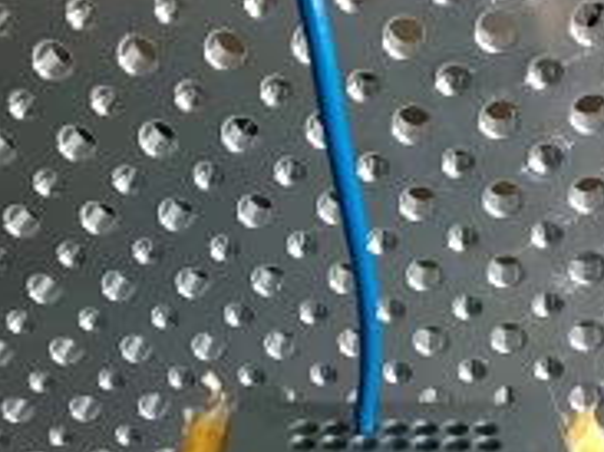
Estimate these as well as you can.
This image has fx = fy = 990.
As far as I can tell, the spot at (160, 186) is 24.7 centimeters from the camera.
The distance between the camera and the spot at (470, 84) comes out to 22.2 centimeters.
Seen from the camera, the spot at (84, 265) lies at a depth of 26.2 centimeters.
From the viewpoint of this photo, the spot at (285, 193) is 24.2 centimeters away.
